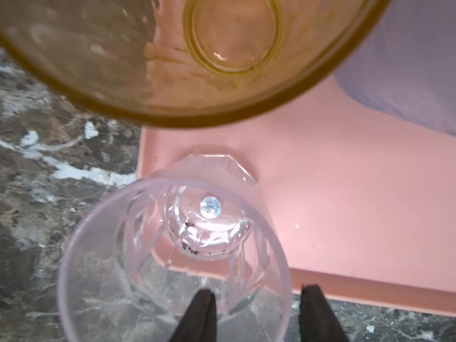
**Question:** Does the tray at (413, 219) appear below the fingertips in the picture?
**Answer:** Nope.

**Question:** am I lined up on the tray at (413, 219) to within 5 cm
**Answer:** nope

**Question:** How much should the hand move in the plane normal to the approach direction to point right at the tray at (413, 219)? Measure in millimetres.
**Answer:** Go 102 mm to the right and 53 mm down.

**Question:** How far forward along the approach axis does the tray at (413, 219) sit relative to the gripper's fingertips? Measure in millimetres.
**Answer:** Looks like 92 mm.

